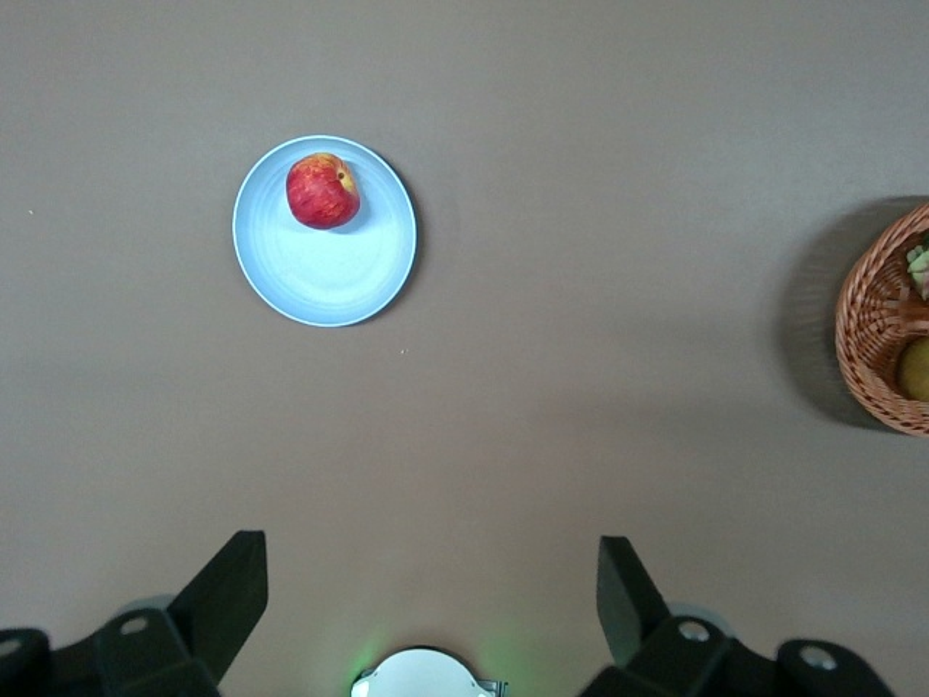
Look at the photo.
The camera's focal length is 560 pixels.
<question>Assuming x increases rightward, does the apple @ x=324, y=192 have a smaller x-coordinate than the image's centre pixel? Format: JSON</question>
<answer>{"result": "yes"}</answer>
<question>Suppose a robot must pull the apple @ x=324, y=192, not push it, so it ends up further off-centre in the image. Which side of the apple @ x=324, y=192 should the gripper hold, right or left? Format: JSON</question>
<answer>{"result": "left"}</answer>
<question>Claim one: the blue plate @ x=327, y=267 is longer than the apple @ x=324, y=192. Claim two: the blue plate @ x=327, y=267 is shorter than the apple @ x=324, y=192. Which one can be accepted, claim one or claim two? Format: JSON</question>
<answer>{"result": "claim one"}</answer>
